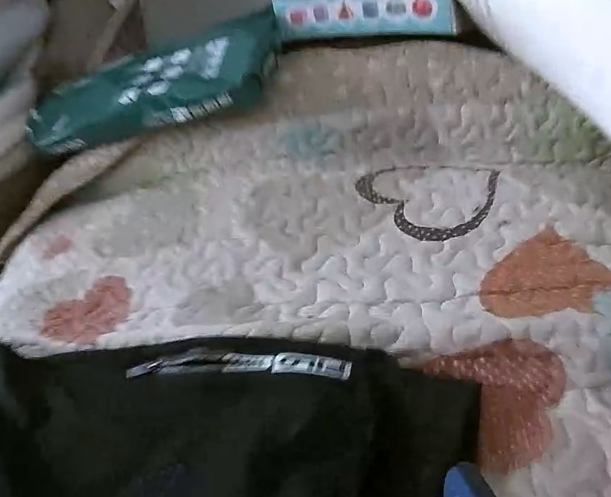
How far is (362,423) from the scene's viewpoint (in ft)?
0.681

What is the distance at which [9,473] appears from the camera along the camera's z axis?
0.715ft

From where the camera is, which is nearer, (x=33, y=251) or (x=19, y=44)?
(x=33, y=251)

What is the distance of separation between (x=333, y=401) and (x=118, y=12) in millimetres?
763

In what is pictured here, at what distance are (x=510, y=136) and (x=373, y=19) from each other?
0.636ft

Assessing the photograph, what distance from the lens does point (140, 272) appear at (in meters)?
0.358

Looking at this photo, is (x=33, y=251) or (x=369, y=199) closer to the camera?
(x=369, y=199)

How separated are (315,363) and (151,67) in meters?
0.414

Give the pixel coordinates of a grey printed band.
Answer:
(241, 367)

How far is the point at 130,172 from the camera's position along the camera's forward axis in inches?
18.91

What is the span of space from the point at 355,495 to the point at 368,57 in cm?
40.9

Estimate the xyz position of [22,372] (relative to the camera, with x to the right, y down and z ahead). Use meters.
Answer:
(-0.236, 0.088, 0.292)

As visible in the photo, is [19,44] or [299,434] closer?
[299,434]

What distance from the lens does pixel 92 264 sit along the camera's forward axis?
0.382m

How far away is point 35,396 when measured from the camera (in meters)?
0.278

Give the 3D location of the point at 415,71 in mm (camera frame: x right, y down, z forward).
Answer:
(108, -185, 410)

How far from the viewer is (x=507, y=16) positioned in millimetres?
330

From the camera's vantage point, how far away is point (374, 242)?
1.060 feet
